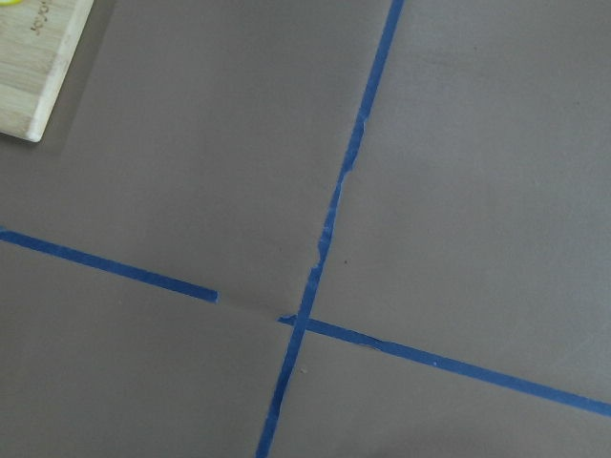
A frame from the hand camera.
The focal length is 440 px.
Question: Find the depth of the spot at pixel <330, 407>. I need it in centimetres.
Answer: approx. 35.5 cm

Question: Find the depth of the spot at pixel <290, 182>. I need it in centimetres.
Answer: approx. 37.1 cm

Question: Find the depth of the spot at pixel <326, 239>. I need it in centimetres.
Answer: approx. 36.7 cm

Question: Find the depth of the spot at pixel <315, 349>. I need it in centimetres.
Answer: approx. 36.0 cm

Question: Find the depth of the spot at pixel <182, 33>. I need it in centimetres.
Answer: approx. 38.4 cm

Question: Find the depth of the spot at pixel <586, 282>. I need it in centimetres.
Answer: approx. 36.6 cm

